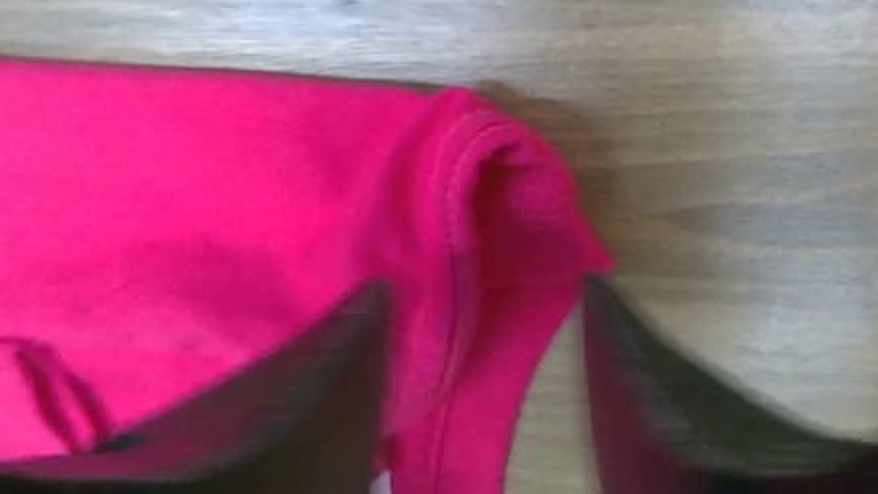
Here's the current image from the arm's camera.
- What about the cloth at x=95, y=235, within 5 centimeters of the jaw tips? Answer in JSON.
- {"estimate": false}
